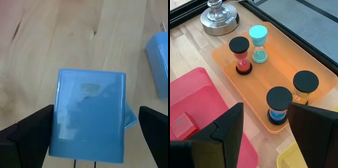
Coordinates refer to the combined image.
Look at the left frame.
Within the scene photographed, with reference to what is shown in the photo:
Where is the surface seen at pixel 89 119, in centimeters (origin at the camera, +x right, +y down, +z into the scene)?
(0.3, 2.1, 9.1)

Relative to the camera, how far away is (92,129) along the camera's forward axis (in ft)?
0.293

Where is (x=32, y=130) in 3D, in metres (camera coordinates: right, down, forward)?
(-0.024, 0.022, 0.071)

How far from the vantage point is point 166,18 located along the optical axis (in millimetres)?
161

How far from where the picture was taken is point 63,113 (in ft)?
0.304

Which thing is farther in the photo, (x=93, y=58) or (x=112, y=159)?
(x=93, y=58)

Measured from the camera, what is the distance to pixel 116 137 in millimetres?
88

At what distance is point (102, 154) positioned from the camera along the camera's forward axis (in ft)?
0.283

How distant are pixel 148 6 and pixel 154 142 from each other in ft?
0.475

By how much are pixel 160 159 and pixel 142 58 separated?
10.0 cm

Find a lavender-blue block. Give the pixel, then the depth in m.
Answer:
(88,116), 0.091 m

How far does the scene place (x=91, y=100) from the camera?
0.093m

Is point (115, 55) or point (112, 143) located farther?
point (115, 55)

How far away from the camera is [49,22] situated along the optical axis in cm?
16.8

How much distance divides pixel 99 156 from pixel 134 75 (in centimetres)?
9.1

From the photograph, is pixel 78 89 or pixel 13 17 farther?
pixel 13 17

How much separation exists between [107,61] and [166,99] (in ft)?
0.220

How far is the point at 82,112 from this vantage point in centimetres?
9.2
